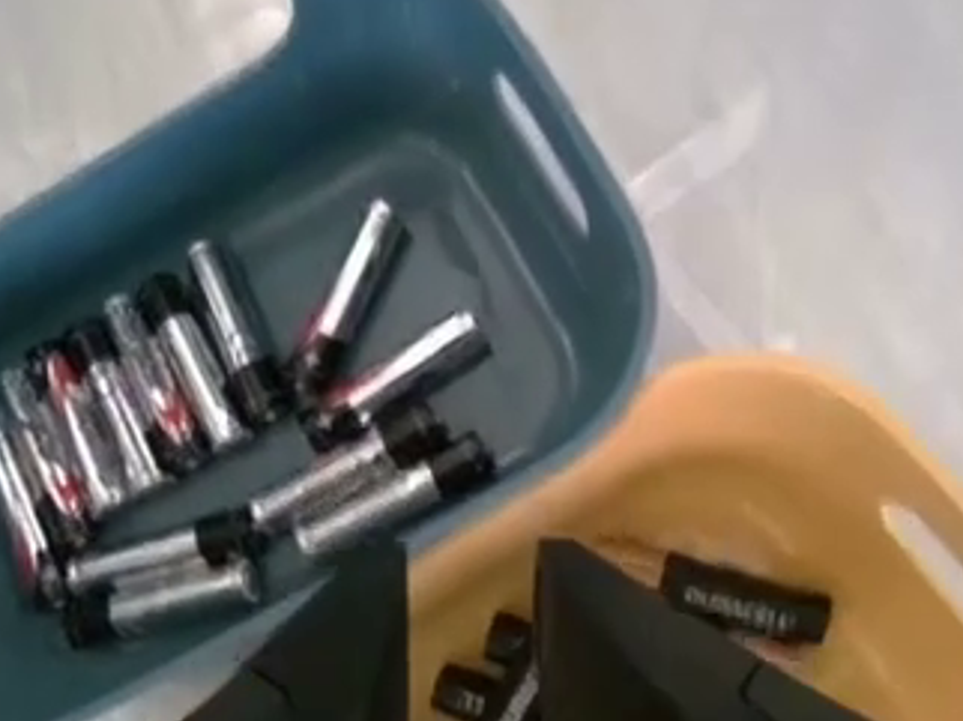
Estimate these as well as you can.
[request] how far till the fingertips are even with the batteries at (210, 432)
I need it in centimetres. Say it as you would aloud.
[reply] Ten centimetres.
[request] Is the batteries at (210, 432) positioned to the left or right of the gripper in this frame?
[reply] Left.
